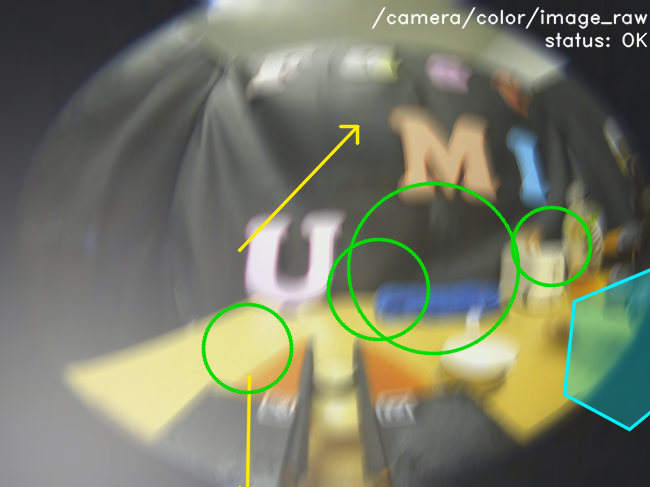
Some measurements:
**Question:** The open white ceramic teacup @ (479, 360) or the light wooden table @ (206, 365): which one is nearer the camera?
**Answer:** The open white ceramic teacup

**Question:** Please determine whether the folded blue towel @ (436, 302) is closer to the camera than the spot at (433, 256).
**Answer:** Yep

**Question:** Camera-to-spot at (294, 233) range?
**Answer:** Around 28.3 in

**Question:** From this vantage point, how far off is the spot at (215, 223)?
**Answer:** Around 29.2 in

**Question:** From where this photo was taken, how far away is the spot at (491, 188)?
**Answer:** Around 21.8 in

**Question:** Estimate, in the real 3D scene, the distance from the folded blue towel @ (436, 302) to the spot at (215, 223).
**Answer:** Around 30.7 in

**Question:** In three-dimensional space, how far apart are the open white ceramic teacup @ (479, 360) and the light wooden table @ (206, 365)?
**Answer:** Around 13.0 in

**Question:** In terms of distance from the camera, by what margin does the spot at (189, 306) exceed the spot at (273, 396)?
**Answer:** Around 26.5 in

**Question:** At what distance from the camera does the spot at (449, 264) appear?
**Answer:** Around 24.1 in

